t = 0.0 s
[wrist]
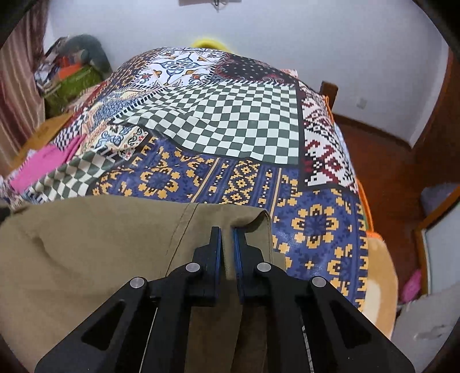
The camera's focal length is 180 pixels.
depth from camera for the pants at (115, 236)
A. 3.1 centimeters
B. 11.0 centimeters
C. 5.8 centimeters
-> B.
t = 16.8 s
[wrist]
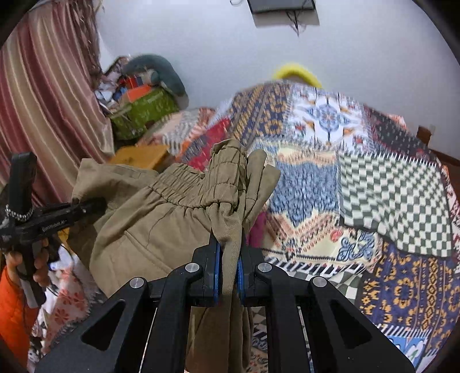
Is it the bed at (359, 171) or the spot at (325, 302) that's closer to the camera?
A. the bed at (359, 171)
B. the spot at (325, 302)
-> B.
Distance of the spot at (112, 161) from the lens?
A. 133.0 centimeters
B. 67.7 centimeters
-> B.
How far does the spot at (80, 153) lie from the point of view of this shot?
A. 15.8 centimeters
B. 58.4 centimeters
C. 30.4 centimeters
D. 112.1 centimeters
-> D.
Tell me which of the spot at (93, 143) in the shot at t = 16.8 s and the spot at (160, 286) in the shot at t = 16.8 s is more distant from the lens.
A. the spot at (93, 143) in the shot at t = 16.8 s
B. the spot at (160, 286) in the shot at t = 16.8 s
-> A.
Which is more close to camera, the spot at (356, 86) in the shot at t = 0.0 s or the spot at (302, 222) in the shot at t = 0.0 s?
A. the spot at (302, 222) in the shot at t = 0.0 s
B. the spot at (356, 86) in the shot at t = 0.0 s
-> A.
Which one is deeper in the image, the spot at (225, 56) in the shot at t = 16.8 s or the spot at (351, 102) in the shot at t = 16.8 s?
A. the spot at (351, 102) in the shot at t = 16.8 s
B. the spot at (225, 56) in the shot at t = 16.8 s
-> B.
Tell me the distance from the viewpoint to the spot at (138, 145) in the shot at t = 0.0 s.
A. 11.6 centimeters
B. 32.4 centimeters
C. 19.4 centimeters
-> C.
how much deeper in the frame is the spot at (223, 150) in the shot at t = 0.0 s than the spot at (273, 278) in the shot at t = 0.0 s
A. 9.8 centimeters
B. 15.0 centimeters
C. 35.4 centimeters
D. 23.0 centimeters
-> B.
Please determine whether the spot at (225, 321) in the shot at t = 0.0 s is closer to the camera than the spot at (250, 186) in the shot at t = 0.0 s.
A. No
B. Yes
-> B.
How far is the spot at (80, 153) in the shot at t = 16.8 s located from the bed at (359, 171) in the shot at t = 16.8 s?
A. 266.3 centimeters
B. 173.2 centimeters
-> B.
